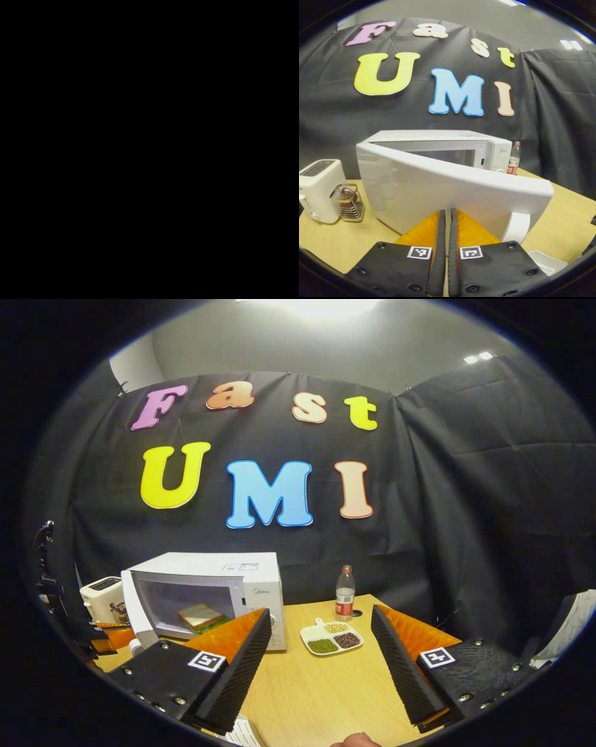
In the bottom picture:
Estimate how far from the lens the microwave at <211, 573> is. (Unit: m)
The depth is 0.43 m.
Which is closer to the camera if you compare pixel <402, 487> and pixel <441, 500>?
Pixel <441, 500> is the nearer one.
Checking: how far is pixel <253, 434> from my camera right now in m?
About 0.77 m.
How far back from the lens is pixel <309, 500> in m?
Roughly 0.81 m.
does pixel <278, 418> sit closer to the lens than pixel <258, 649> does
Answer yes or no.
No.
